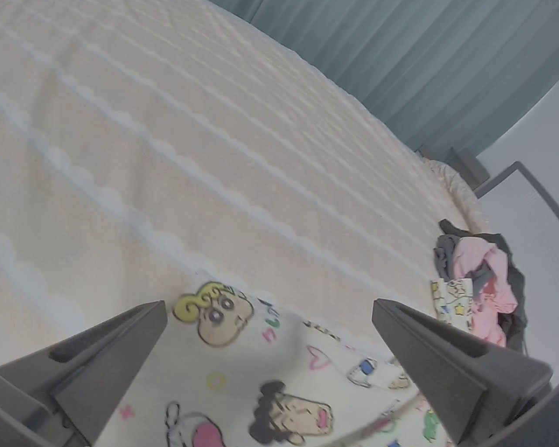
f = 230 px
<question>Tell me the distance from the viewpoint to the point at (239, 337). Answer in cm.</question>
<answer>13.6 centimeters</answer>
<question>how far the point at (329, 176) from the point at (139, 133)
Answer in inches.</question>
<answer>10.4 inches</answer>
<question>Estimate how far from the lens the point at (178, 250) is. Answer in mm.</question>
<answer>155 millimeters</answer>
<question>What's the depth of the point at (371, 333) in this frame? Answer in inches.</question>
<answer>8.6 inches</answer>
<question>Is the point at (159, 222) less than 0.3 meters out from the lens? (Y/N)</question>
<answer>Y</answer>
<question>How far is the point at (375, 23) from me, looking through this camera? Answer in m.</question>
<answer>0.856 meters</answer>
